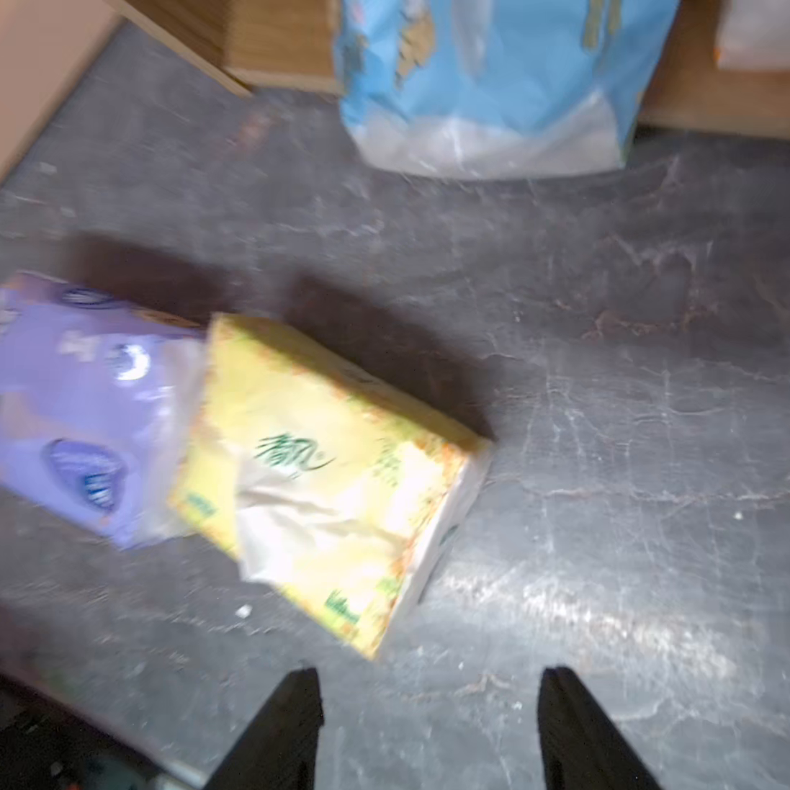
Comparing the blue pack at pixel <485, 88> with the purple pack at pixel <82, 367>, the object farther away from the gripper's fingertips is the purple pack.
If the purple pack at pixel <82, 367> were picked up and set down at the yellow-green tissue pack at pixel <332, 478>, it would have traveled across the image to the right.
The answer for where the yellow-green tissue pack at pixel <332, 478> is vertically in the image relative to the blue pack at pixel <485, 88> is down.
